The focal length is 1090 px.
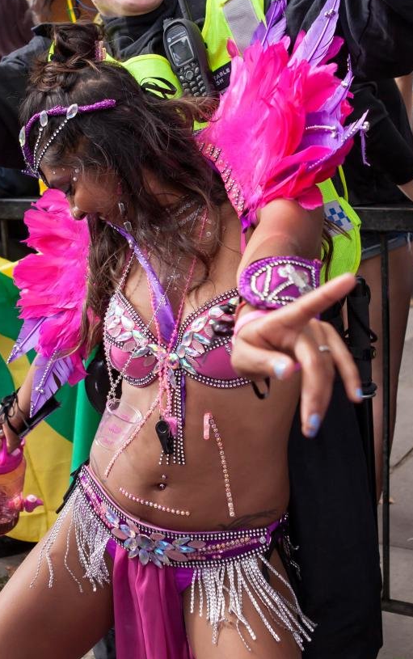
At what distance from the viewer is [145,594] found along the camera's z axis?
6.54 feet

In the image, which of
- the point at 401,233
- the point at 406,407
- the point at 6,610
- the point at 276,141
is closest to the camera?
the point at 276,141

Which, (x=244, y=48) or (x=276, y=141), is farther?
(x=244, y=48)

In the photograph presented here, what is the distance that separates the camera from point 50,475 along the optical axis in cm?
372

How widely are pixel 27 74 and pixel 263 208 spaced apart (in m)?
1.11

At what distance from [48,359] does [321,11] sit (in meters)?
0.89

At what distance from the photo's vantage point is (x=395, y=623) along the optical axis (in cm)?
351

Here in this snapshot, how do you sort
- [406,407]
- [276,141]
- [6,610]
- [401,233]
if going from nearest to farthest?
[276,141], [6,610], [401,233], [406,407]

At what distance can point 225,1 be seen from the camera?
2194 millimetres

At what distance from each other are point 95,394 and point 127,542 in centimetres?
37

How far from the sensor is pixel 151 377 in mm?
1930

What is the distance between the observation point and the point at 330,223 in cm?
205

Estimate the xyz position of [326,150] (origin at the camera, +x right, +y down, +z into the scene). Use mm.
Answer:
(193, -286, 1751)

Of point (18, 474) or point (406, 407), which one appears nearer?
point (18, 474)

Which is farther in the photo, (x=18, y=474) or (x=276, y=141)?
(x=18, y=474)

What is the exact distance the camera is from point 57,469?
12.2ft

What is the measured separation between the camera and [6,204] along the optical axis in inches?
141

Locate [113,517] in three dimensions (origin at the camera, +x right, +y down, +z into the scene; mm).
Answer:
(-175, 354, 2042)

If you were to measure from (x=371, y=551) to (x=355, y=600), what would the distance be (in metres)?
0.10

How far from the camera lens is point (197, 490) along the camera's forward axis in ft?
6.29

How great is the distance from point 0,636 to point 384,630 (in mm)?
1764

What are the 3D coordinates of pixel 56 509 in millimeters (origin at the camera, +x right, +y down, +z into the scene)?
(-521, 622, 3746)

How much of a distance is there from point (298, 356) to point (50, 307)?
105 centimetres
